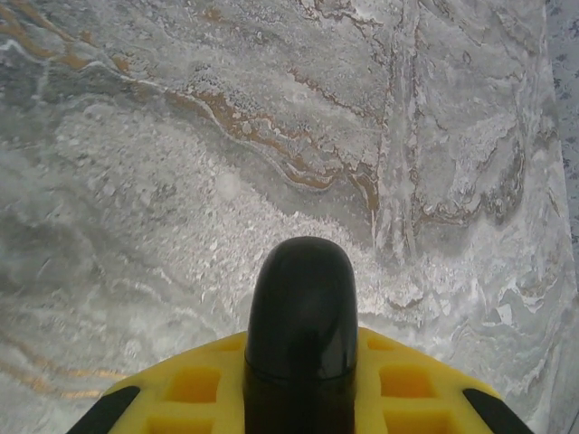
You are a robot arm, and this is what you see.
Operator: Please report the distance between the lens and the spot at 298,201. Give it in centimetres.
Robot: 18.0 cm
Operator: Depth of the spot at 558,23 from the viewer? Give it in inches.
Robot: 19.3 in
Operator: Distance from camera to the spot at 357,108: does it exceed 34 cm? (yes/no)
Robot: No
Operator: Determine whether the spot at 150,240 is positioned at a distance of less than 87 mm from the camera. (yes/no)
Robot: No
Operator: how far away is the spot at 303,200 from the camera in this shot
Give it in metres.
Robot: 0.182 m
